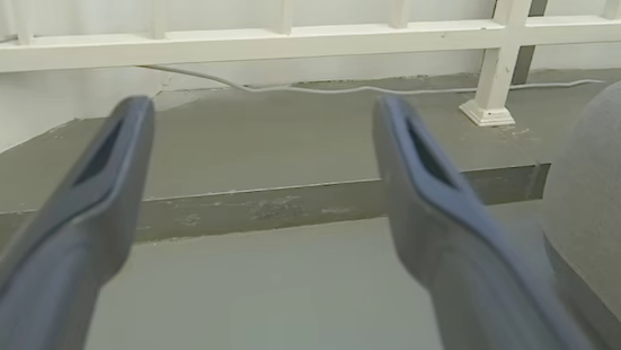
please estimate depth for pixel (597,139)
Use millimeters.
About 643 mm
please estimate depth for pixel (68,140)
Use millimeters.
About 861 mm
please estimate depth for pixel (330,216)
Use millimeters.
About 859 mm
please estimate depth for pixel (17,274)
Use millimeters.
About 68 mm
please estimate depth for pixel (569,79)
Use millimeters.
About 1199 mm
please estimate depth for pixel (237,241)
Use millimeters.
About 814 mm
